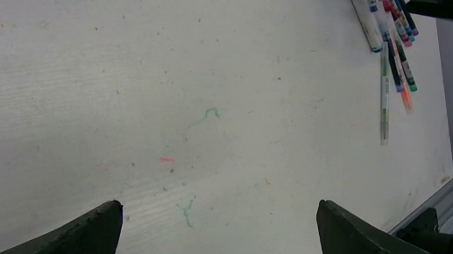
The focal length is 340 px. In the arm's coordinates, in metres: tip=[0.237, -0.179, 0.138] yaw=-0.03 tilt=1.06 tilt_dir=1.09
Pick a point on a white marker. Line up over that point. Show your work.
White marker: at (371, 29)
Going straight down, the gripper lands at: (118, 190)
Offset right in the image ≈ 0.354 m
Offset up in the image ≈ 0.218 m
Image right, in the arm's axes = (cos(yaw), sin(yaw)) = (cos(-0.03), sin(-0.03)) = (1.000, -0.030)
Image up, in the arm's axes = (-sin(yaw), cos(yaw)) = (0.030, 1.000)
Move = offset right × image right + offset up × image up = 0.354 × (1.000, -0.030) + 0.218 × (0.030, 1.000) = (0.361, 0.207) m
New position = tip + move = (0.237, -0.179) + (0.361, 0.207) = (0.598, 0.028) m
Distance to move = √(0.361² + 0.207²) = 0.416 m
Lined up before the move (within 0.02 m)? 0.416 ≥ 0.02, so no
